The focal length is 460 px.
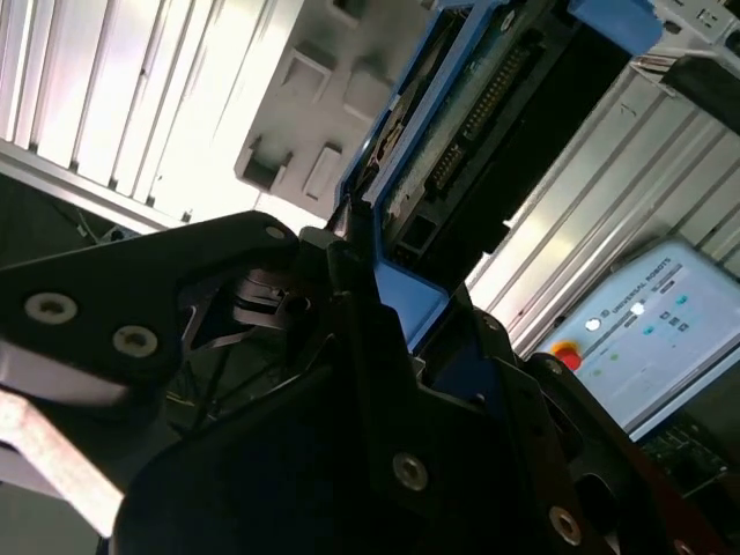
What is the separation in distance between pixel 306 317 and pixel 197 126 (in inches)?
15.81

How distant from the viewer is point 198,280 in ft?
0.28

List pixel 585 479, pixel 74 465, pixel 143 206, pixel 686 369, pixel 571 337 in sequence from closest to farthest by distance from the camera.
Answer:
pixel 74 465 < pixel 585 479 < pixel 143 206 < pixel 571 337 < pixel 686 369

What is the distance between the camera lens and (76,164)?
46.6cm

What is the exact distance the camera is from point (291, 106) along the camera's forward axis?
1.412 feet

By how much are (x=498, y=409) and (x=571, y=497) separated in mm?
20

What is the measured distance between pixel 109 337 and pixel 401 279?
2.92 inches

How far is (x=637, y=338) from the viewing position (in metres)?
0.54

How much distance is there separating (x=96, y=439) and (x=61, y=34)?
48.2cm

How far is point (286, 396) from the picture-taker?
0.246ft

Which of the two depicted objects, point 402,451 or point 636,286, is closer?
point 402,451

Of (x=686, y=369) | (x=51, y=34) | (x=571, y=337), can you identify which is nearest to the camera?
(x=51, y=34)

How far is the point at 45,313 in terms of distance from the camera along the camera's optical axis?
6.5cm

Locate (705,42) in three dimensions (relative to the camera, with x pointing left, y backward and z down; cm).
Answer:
(-19.5, -26.2, -13.5)

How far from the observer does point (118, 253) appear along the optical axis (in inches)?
3.17

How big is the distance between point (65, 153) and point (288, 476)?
1.694ft

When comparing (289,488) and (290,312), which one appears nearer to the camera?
(289,488)

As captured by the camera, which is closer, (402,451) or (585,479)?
(402,451)

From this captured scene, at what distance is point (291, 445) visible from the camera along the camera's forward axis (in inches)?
2.65

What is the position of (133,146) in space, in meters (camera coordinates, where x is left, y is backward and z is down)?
(0.235, -0.458, -0.130)

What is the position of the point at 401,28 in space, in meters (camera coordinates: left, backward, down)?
(-0.030, -0.400, -0.217)

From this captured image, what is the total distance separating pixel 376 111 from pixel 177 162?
20.9cm

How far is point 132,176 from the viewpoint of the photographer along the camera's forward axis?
472 mm
